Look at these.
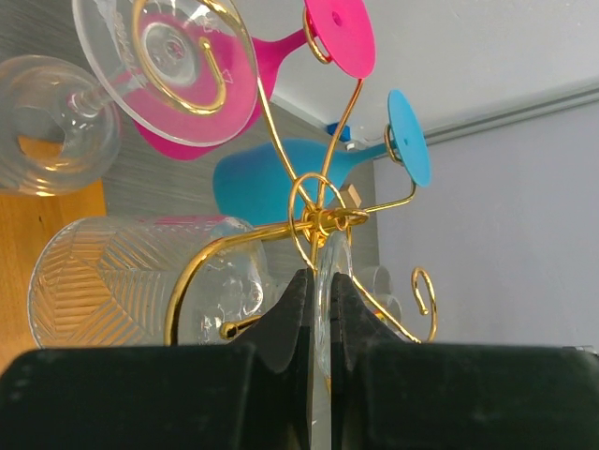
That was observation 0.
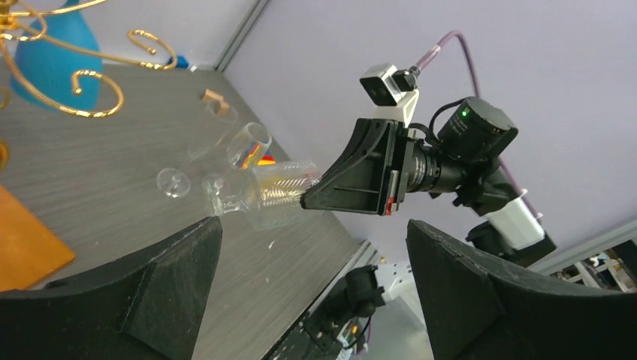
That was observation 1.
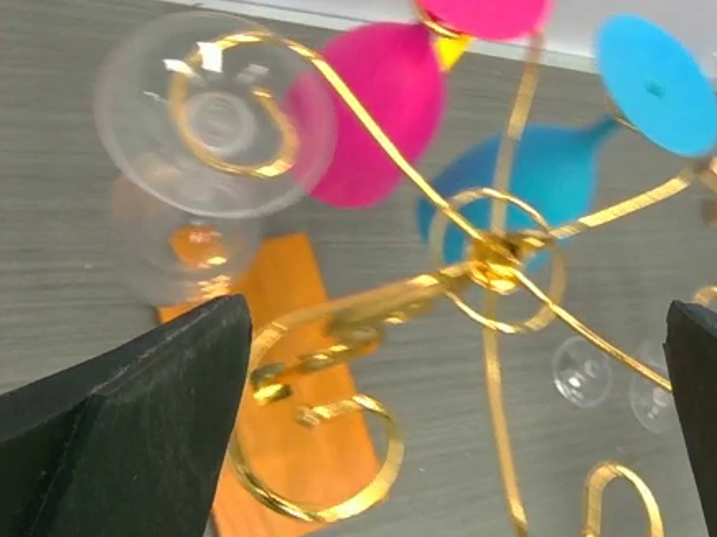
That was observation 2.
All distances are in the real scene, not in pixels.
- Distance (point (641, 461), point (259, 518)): 36.8 cm
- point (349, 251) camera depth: 60.5 cm
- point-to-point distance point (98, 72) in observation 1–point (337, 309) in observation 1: 58.7 cm
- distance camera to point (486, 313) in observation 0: 82.1 cm
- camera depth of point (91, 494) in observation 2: 9.5 cm
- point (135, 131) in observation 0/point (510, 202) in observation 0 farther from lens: Point (510, 202) in observation 0
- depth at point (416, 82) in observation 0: 72.0 cm
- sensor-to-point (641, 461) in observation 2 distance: 65.7 cm
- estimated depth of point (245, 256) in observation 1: 65.9 cm
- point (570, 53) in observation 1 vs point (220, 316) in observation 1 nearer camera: Point (220, 316) in observation 1
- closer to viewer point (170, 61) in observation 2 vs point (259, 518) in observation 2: Point (170, 61) in observation 2
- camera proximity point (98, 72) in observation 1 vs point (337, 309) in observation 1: Point (98, 72) in observation 1
